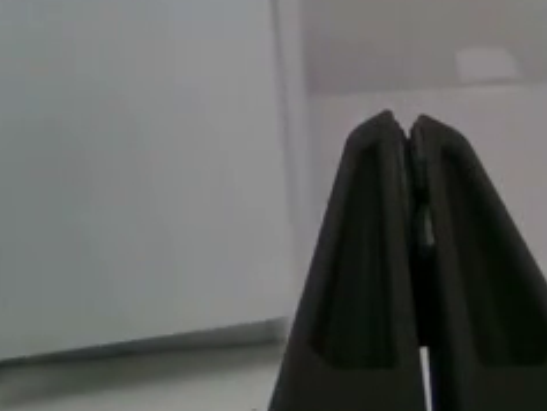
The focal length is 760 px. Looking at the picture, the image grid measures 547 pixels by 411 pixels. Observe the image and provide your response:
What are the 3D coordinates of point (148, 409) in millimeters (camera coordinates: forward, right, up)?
(826, -128, -217)

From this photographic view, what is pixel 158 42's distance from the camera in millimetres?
541

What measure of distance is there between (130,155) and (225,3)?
0.157 m

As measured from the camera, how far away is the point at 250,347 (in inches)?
34.13

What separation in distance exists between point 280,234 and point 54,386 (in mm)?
360

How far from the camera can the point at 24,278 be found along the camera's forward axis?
0.708 meters

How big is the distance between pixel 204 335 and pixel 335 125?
44.7cm

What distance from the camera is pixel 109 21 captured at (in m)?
0.531

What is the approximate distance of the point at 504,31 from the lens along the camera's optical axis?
1186 millimetres

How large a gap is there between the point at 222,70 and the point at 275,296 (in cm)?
25.3

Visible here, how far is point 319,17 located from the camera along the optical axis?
1162 mm

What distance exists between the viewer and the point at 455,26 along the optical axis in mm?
1181

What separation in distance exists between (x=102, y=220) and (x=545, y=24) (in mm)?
846

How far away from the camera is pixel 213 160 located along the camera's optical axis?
2.001ft

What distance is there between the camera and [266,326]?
0.860 metres

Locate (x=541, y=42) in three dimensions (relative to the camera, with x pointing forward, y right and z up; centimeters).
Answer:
(119.8, 45.2, 27.2)

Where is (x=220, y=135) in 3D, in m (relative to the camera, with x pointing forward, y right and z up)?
(0.592, -0.039, 0.055)

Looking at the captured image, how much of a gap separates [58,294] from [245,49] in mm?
320
